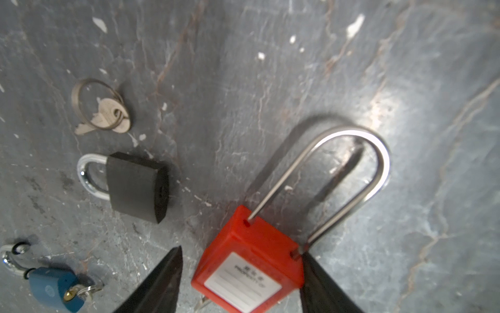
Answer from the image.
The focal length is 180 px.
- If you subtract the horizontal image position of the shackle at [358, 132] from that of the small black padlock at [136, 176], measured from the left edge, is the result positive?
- no
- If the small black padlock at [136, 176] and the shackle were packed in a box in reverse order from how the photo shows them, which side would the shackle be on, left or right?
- left
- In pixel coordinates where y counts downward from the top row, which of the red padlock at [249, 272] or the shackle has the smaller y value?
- the shackle
